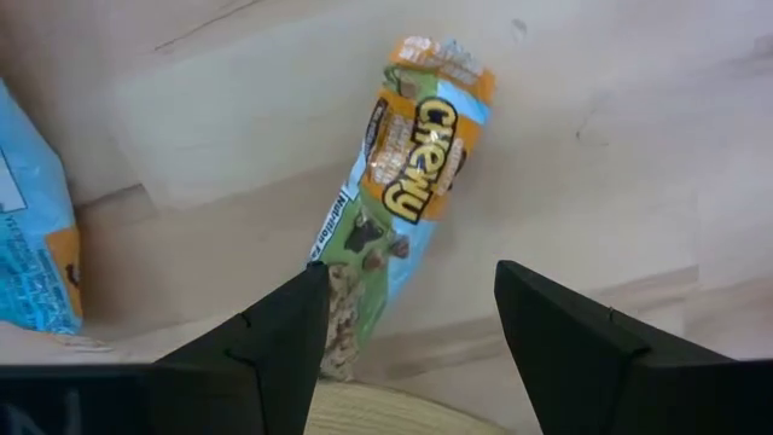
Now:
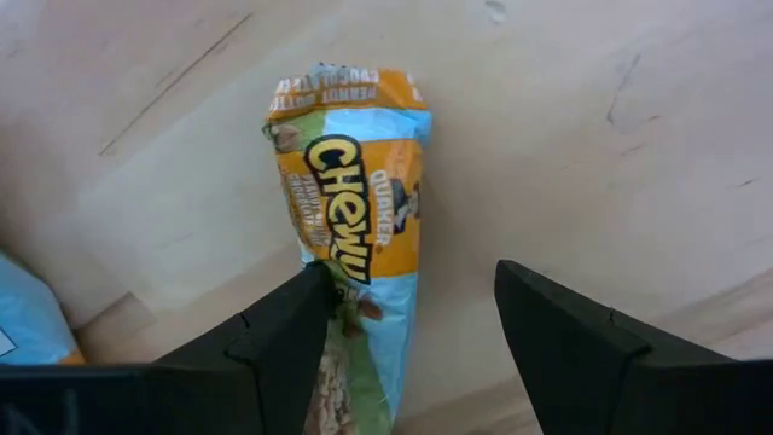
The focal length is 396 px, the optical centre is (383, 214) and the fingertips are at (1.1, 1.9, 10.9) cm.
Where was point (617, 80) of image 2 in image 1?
[588, 108]
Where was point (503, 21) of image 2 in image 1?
[521, 39]
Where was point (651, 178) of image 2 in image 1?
[594, 187]
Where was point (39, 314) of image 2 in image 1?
[51, 184]
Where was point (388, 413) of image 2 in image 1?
[373, 328]
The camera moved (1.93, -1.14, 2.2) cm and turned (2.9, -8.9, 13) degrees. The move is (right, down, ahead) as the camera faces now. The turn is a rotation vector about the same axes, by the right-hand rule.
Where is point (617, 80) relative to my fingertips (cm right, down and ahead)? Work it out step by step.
Match in image 1: (588, 108)
Lens distortion: small
Corrected for the turn = (588, 108) rotated by (-2.9, 8.9, -13) degrees = (638, 66)
Disparity in x = 638 − 617 = 21 px
Pixels from centre = 638 − 383 = 255 px
Depth = (focal length × move right − pixels from centre × move ahead) ÷ disparity = (396 × 1.93 − 255 × 2.2) ÷ 21 = (764.28 − 561) ÷ 21 = 203.28 ÷ 21 = 9.7 cm
Right of the camera = (x − centre x) × depth ÷ focal length = (617 − 383) × 9.7 ÷ 396 = 5.7 cm
Down from the camera = (y − centre y) × depth ÷ focal length = (80 − 214) × 9.7 ÷ 396 = -3.3 cm
From the fingertips = (right, down, depth) − fingertips = (5.7, -3.3, 9.7) − (1.1, 1.9, 10.9) = (4.6, -5.2, -1.2) cm
Would the fingertips close on that exact spot? no
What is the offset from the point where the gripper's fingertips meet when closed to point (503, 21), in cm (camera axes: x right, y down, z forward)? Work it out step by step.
Match in image 1: (521, 39)
Lens distortion: small
Corrected for the turn = (521, 39) rotated by (-2.9, 8.9, -13) degrees = (546, 18)
Disparity in x = 546 − 503 = 43 px
Pixels from centre = 546 − 383 = 163 px
Depth = (focal length × move right − pixels from centre × move ahead) ÷ disparity = (396 × 1.93 − 163 × 2.2) ÷ 43 = (764.28 − 358.6) ÷ 43 = 405.68 ÷ 43 = 9.4 cm
Right of the camera = (x − centre x) × depth ÷ focal length = (503 − 383) × 9.4 ÷ 396 = 2.8 cm
Down from the camera = (y − centre y) × depth ÷ focal length = (21 − 214) × 9.4 ÷ 396 = -4.6 cm
From the fingertips = (right, down, depth) − fingertips = (2.8, -4.6, 9.4) − (1.1, 1.9, 10.9) = (1.7, -6.5, -1.5) cm
Would the fingertips close on that exact spot? no
